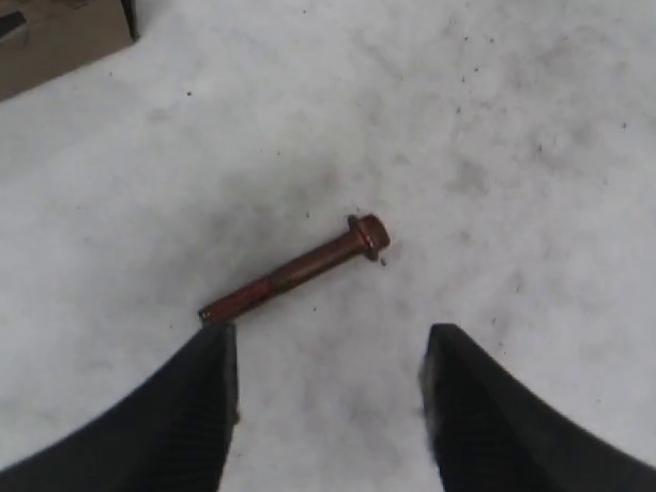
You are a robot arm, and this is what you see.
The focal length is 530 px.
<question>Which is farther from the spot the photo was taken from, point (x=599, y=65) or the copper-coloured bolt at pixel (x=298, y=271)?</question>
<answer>point (x=599, y=65)</answer>
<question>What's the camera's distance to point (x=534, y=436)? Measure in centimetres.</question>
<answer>7.6</answer>
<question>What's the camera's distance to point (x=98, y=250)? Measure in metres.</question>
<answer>0.188</answer>
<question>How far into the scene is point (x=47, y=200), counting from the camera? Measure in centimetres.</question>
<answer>18.7</answer>
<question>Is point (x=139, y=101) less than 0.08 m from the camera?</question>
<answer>No</answer>
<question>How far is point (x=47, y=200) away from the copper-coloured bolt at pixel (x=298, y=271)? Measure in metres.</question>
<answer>0.092</answer>
